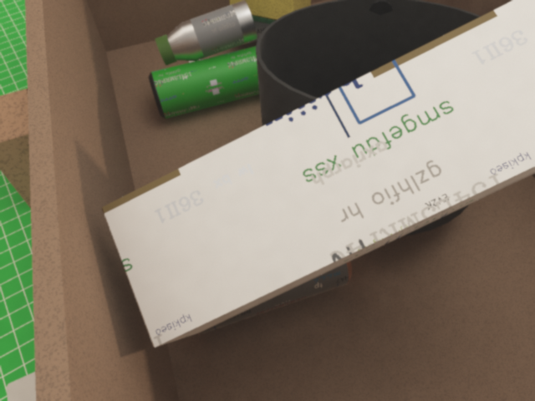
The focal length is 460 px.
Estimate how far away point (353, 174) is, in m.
0.209
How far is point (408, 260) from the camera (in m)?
0.405
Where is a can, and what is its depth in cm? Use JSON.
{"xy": [205, 83], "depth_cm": 49.9}
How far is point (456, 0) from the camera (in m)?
0.486
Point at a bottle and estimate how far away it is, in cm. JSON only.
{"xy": [208, 34], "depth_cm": 48.5}
